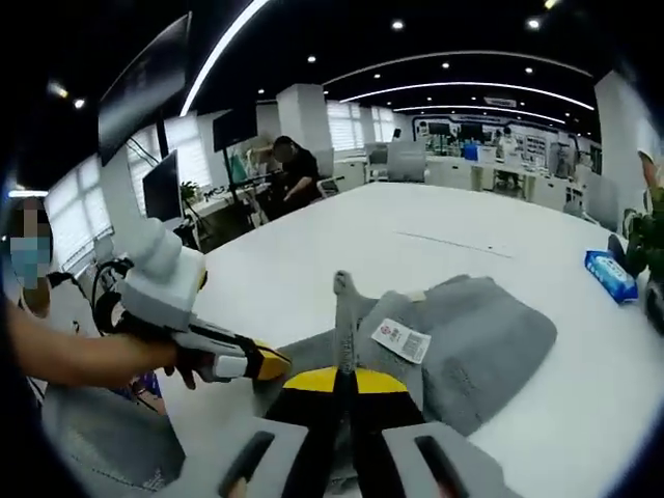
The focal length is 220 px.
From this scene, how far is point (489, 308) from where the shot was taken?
0.832ft

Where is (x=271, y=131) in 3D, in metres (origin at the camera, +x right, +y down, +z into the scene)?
(-1.504, -2.894, 3.874)

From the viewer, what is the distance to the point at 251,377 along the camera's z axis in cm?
17.4

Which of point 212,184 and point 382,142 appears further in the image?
point 212,184

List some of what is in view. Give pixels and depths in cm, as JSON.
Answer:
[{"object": "single white label", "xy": [403, 340], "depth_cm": 23.0}]

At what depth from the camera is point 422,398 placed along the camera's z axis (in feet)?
0.558

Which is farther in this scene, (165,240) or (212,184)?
(212,184)

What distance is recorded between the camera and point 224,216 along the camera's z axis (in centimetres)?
186.5

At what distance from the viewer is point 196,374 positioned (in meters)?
0.219

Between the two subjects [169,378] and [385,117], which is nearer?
[169,378]

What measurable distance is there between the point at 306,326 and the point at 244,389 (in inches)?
4.74

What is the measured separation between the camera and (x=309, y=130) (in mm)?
3542

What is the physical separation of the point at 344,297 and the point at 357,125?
21.334ft

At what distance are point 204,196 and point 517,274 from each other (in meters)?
3.183

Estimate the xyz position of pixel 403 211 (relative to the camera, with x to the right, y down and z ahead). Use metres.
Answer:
(0.197, -0.176, 0.667)

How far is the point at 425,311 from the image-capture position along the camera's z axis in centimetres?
27.4

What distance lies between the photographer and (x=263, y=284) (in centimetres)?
39.6

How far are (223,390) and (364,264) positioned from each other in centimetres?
31.6
